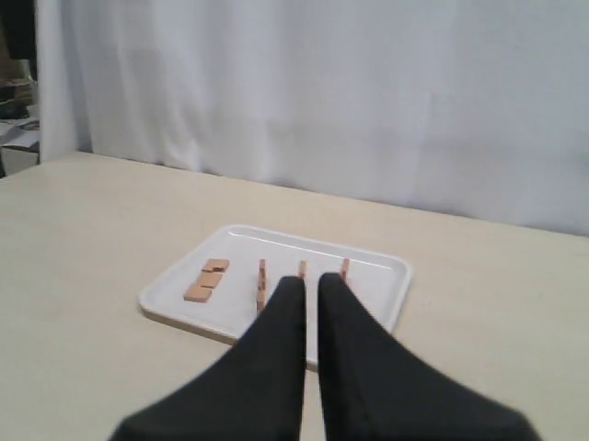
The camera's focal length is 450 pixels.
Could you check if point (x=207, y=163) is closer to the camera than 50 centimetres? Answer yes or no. no
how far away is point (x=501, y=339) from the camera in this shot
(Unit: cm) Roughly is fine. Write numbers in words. forty-three centimetres
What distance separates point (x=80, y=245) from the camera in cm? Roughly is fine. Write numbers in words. fifty-nine centimetres
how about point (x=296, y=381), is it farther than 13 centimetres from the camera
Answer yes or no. no
